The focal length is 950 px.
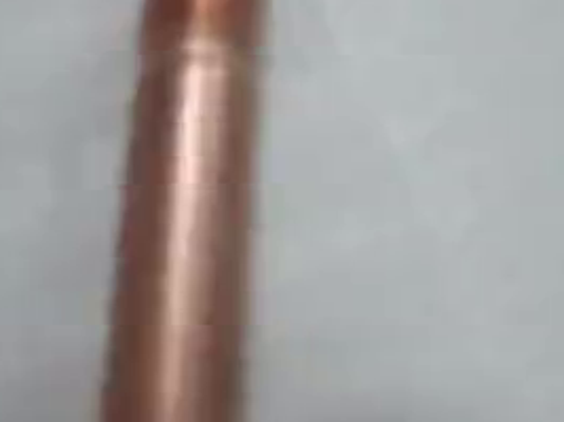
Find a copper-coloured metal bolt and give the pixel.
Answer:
[184,226]

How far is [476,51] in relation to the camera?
0.522ft

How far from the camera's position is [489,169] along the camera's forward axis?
16.6 centimetres

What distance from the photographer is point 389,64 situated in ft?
0.532

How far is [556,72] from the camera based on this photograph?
0.158 m

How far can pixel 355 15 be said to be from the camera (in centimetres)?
16.0
